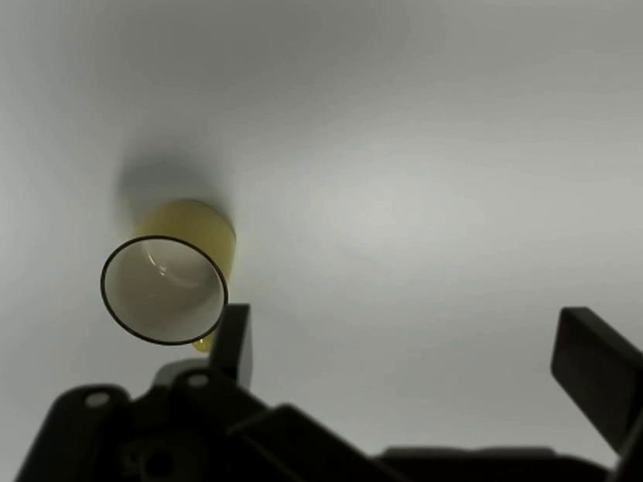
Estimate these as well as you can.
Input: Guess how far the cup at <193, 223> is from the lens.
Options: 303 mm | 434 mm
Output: 434 mm
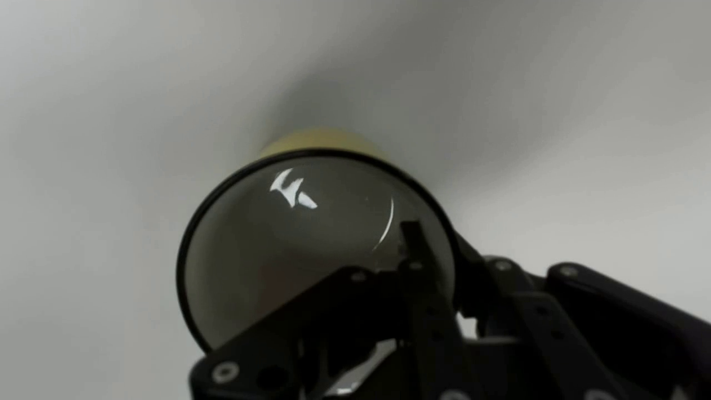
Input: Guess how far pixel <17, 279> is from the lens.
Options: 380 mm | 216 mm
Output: 216 mm
